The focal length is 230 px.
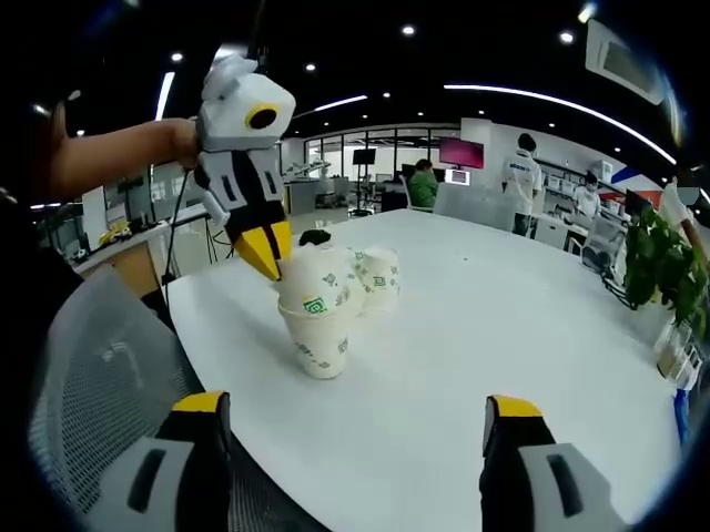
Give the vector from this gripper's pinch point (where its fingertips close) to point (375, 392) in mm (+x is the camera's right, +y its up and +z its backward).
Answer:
(9, -54, -95)

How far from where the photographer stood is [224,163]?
158 mm

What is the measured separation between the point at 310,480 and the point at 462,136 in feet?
17.79

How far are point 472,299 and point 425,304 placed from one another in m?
0.10

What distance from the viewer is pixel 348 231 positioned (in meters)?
0.79

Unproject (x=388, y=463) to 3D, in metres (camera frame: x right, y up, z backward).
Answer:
(0.027, -0.147, -0.152)

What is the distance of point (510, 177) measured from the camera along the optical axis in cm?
177.7

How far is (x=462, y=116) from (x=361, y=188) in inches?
114.13

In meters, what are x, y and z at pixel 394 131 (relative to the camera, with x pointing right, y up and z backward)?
(0.911, 3.670, -4.618)

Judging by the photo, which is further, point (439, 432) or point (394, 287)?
point (394, 287)

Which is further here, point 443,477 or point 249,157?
point 249,157

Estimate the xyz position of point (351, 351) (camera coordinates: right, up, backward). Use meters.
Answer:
(-0.006, -0.080, -0.278)

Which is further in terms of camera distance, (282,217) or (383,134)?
(383,134)

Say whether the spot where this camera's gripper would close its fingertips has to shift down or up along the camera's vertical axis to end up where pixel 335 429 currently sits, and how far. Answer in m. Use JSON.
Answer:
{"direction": "down", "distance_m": 0.075}

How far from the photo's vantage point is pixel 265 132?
0.16 metres

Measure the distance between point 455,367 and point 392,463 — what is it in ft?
0.46

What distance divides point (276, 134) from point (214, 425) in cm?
22.0

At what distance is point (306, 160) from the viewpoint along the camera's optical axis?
17.134ft

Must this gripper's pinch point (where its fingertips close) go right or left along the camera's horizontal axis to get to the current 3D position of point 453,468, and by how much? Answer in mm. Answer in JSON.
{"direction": "right", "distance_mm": 71}

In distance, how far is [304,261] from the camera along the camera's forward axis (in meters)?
0.18

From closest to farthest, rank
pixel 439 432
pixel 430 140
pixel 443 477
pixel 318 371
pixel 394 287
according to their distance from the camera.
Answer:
pixel 443 477
pixel 439 432
pixel 318 371
pixel 394 287
pixel 430 140

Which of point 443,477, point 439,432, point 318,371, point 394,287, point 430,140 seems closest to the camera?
point 443,477

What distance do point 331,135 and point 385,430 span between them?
6.19 meters

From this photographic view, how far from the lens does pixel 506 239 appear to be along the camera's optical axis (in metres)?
0.79

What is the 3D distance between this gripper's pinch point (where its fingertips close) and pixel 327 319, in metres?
0.09

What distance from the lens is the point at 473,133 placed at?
366.6cm

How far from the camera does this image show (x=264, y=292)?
409 millimetres
